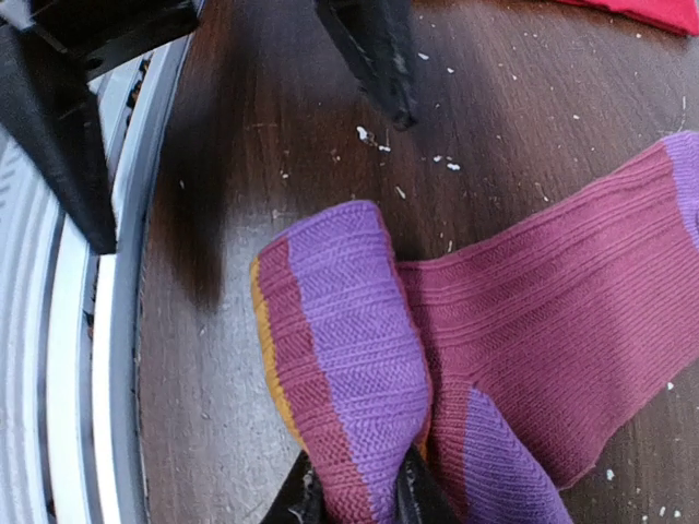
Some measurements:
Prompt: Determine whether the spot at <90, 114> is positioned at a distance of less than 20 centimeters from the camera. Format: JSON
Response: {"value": true}

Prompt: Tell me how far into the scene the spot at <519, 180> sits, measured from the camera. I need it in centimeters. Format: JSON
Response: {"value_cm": 13.2}

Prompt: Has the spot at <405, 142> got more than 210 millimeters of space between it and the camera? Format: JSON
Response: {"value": false}

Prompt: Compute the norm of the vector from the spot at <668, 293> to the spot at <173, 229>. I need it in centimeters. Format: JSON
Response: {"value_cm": 19.2}

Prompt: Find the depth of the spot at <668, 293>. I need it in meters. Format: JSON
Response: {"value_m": 0.102}

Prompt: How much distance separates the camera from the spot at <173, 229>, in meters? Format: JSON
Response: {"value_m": 0.135}

